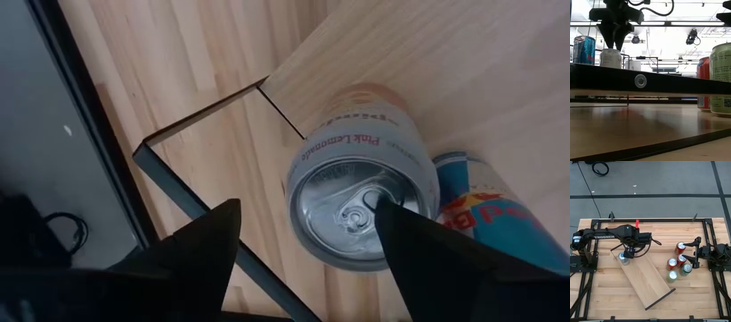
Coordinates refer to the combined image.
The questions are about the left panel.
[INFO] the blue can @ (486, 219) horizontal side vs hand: Right.
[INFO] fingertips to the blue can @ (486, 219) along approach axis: 24 mm.
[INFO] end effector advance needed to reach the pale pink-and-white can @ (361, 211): 7 mm.
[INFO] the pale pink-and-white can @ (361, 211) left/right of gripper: Right.
